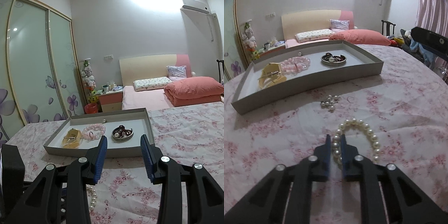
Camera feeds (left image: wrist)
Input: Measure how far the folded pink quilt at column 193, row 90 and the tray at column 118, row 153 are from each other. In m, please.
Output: Around 1.094 metres.
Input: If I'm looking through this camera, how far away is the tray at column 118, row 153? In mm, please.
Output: Around 244 millimetres.
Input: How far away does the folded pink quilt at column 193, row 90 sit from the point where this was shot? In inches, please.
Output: Around 35.8 inches.
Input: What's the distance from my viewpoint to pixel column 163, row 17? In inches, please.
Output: Around 59.8 inches.
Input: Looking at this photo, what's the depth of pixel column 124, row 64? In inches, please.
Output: Around 79.7 inches.
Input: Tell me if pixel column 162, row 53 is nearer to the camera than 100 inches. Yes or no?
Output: Yes.
